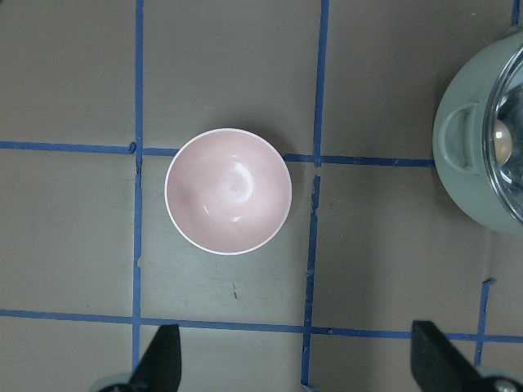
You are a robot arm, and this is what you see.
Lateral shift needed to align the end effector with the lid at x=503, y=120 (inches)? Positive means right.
10.8
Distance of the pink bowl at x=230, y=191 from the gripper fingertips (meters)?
0.355
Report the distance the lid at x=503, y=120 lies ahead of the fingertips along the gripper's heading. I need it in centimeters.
30.3
